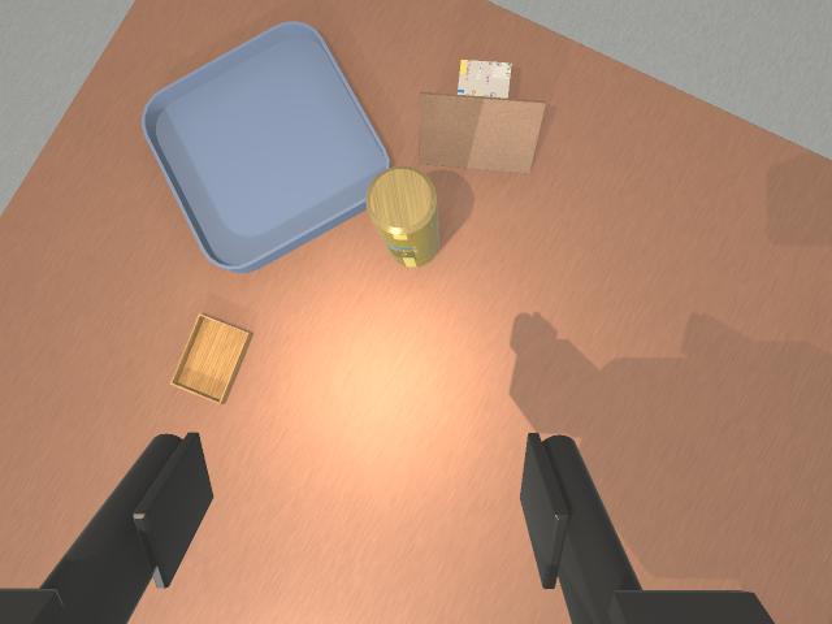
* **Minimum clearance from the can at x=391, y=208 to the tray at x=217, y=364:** 16.1 centimetres
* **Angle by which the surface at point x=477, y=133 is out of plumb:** 32°
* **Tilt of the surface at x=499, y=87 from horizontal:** 0°
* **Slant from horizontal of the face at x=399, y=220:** 1°
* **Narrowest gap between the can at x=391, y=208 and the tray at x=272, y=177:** 3.0 centimetres
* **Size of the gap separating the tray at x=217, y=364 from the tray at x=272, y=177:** 5.0 centimetres
